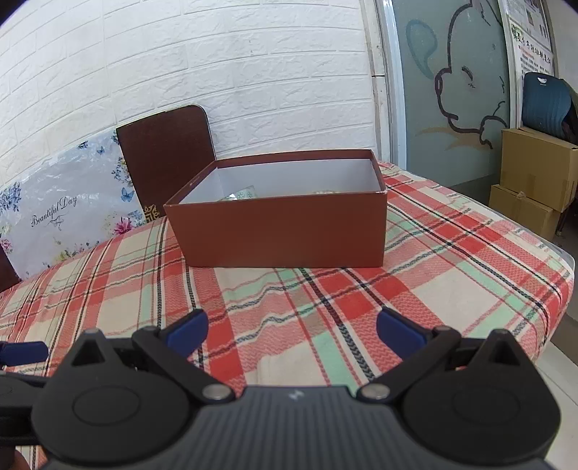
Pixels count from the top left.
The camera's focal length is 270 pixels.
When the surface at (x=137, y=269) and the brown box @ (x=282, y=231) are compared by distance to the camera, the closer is the brown box @ (x=282, y=231).
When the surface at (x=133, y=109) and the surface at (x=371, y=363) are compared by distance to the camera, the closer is the surface at (x=371, y=363).
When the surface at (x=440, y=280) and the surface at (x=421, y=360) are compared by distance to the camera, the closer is the surface at (x=421, y=360).
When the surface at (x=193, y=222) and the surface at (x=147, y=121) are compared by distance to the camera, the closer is the surface at (x=193, y=222).
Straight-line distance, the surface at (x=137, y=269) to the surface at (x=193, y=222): 17.1 cm.
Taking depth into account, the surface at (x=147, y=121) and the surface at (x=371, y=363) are 60.3 cm apart.
